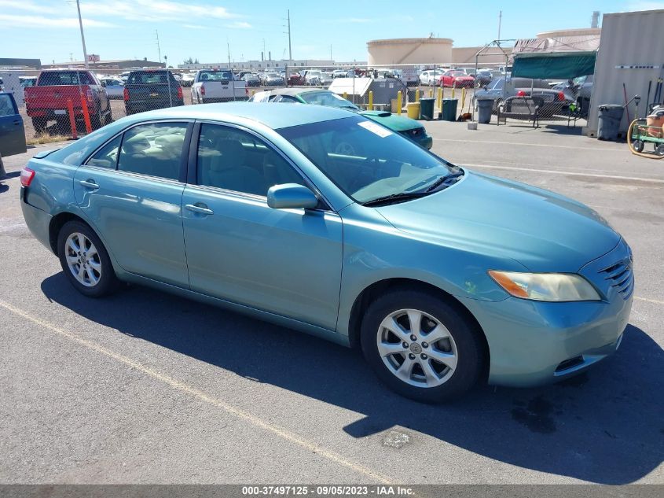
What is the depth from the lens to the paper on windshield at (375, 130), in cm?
432.4
